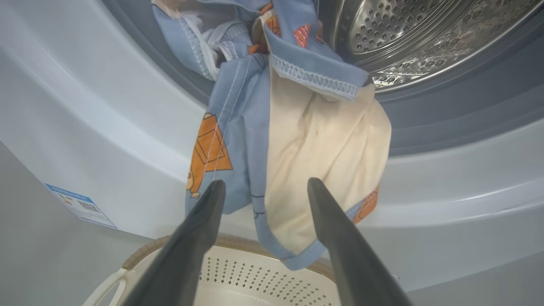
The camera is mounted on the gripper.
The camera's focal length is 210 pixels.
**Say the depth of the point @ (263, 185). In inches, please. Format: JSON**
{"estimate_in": 4.6}

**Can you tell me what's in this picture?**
Blue and cream cloth with orange patterned patches spills from a metal drum over a pale rim, above a cream basket with small holes, while two gripper fingers reach in from the bottom.

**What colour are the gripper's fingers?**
They are dark grey.

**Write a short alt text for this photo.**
Fabric hangs out of the open drum of a washing machine, with two dark gripper fingers in front.

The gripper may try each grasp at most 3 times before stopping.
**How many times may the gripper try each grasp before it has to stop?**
3 times

